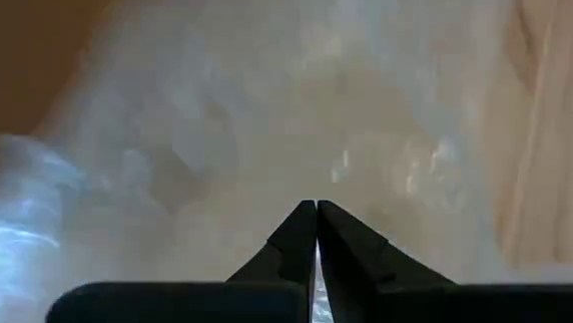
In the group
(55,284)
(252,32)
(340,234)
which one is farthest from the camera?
(252,32)

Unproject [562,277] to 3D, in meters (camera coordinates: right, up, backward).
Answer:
(0.181, -0.076, -0.211)

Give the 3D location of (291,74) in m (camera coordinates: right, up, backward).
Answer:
(0.003, 0.053, -0.198)

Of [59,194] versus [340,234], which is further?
[59,194]

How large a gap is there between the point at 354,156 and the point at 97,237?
145 millimetres

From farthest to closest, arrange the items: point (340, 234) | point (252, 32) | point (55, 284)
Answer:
point (252, 32) → point (55, 284) → point (340, 234)

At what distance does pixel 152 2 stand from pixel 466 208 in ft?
0.75

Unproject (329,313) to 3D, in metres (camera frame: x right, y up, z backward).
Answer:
(0.022, -0.080, -0.171)

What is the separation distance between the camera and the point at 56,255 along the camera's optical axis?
15.4 centimetres

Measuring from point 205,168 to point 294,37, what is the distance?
3.87 inches

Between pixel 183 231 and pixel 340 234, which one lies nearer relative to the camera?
pixel 340 234

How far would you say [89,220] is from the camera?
0.526ft

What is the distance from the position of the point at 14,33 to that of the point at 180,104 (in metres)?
0.09

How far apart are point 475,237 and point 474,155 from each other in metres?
0.05

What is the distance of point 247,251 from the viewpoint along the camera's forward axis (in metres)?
0.17

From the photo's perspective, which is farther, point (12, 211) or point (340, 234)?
point (12, 211)

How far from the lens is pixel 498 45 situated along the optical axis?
0.777ft

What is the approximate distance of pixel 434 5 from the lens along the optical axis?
0.23m

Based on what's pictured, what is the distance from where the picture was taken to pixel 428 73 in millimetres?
219

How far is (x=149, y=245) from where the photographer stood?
16.4cm

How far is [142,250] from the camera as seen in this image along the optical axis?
163 millimetres

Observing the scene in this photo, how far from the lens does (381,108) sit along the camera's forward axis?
206 millimetres

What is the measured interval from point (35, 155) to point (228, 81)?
0.11 meters
